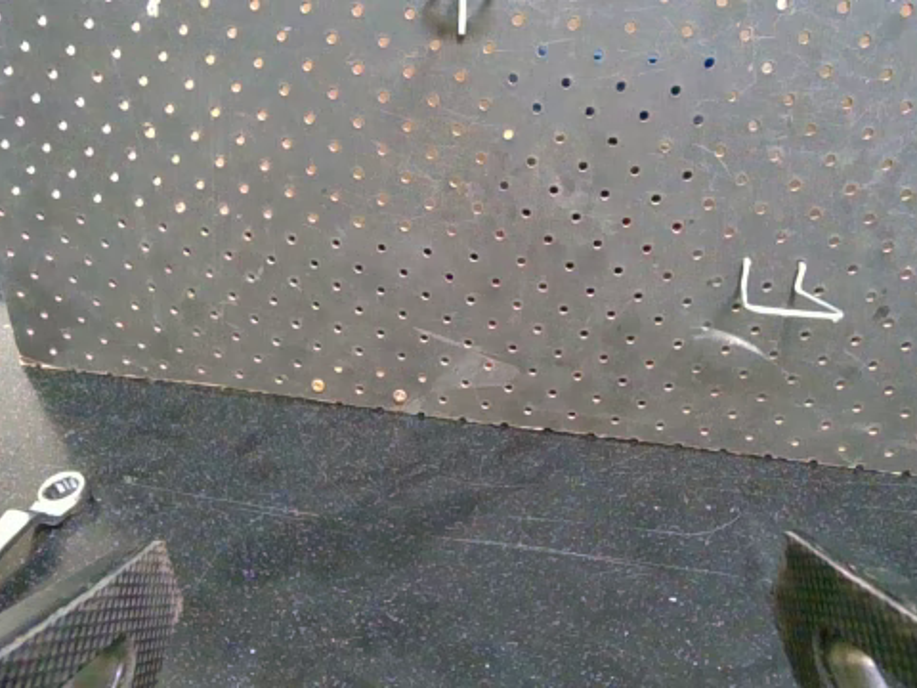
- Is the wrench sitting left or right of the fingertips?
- left
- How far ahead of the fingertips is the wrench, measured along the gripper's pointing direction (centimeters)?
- 16.7 centimetres
